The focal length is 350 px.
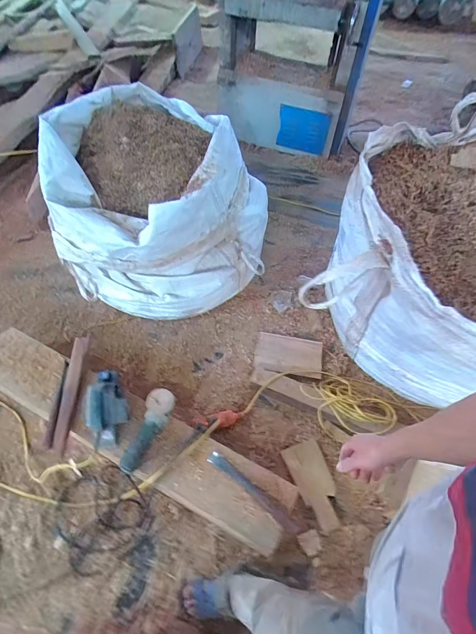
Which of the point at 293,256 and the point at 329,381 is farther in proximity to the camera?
the point at 293,256

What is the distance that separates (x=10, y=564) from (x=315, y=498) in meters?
1.043

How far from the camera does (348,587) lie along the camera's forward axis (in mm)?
1158

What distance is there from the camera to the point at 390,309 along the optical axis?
1.056m

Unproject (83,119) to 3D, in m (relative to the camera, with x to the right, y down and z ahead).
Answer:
(-0.710, -0.909, 1.620)

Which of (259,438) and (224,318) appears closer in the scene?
(259,438)

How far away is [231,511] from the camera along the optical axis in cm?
112.1

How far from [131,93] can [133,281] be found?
39.13 inches

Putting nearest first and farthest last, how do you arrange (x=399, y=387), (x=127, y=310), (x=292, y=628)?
(x=292, y=628) → (x=399, y=387) → (x=127, y=310)

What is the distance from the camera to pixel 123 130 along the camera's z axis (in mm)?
1573

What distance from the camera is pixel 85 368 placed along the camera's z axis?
4.506 ft

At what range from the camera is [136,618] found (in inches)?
42.72

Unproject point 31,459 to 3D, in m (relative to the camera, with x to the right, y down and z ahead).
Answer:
(-0.781, 0.539, 1.331)

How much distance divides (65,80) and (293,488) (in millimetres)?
2716

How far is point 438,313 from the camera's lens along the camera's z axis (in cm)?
87.5

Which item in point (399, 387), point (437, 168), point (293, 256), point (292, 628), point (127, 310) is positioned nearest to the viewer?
point (292, 628)

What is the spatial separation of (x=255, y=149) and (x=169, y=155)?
1265 mm

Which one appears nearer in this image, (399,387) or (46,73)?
(399,387)

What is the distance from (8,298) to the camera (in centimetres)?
175.9

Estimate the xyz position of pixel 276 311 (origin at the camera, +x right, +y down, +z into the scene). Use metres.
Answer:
(0.202, -0.030, 1.843)

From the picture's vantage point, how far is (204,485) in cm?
115.6

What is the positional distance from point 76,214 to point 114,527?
1.130m

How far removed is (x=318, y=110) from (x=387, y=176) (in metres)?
1.445
